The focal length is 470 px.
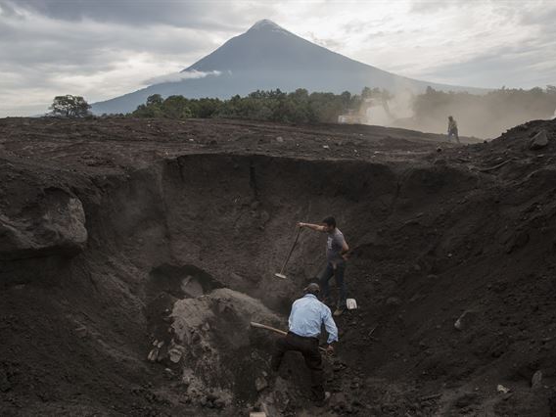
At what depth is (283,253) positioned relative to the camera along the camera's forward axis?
1033cm

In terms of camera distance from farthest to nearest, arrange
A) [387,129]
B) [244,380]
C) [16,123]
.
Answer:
[387,129] → [16,123] → [244,380]

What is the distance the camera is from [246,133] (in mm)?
14017

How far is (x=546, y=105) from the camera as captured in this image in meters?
33.4

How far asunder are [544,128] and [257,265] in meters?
6.70

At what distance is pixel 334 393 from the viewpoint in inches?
284

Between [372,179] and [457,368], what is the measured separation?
490 cm

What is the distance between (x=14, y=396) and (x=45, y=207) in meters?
2.90

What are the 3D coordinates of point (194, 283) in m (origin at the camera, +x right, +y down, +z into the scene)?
(-1.68, 1.50, 9.33)

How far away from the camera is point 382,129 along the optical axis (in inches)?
833

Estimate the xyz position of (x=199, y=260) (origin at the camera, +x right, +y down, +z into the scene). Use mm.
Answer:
(-1640, 1089, 9667)

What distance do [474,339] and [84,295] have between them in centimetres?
580

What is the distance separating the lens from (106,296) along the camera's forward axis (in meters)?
7.58

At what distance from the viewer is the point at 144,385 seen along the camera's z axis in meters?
6.65

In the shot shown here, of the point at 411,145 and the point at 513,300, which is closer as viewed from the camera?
the point at 513,300

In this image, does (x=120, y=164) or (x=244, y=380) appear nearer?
(x=244, y=380)

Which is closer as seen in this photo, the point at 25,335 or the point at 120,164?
the point at 25,335

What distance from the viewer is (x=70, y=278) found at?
725cm

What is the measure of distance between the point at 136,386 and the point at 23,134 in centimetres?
793

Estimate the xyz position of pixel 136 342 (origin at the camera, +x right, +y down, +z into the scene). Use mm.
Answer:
(-2241, 2116, 7332)

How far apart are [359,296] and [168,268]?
373 cm

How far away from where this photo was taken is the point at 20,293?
643cm

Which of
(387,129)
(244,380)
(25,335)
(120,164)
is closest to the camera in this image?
(25,335)
